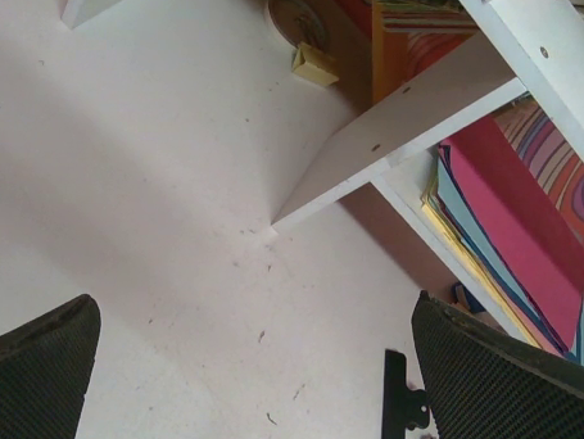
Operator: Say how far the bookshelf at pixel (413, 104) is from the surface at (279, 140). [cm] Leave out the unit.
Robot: 15.0
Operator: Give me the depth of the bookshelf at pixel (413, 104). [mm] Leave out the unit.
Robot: 411
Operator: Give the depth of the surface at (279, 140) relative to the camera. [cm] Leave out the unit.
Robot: 51.3
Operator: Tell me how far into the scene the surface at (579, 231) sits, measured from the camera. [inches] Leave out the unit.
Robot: 28.5
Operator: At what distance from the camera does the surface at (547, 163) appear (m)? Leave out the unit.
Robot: 0.677
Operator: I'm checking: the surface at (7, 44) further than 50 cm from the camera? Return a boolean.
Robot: false
